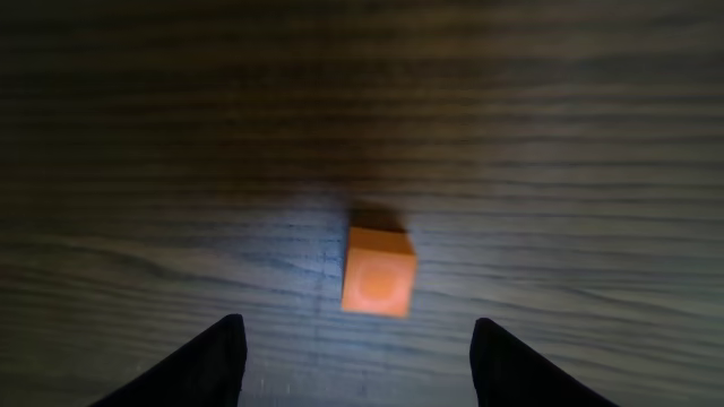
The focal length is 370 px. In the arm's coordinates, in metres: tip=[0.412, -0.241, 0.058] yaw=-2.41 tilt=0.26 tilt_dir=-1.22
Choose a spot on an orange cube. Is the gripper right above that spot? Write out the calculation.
Orange cube: pixel (380, 269)
Going straight down, the gripper lands at: (351, 278)
Error right in the image ≈ 0.011 m
Error up in the image ≈ 0.003 m
Image right, in the arm's axes = (cos(yaw), sin(yaw)) = (cos(-2.41), sin(-2.41)) = (-0.744, -0.668)
Image up, in the arm's axes = (-sin(yaw), cos(yaw)) = (0.668, -0.744)
Move = error right * image right + error up * image up = 0.011 * (-0.744, -0.668) + 0.003 * (0.668, -0.744) = (-0.006, -0.010) m
Target = tip + move = (0.412, -0.241) + (-0.006, -0.010) = (0.406, -0.251) m
Distance to move = sqrt((-0.006)^2 + (-0.010)^2) = 0.012 m
Lined up (within 0.02 m)? 0.012 < 0.02, so yes
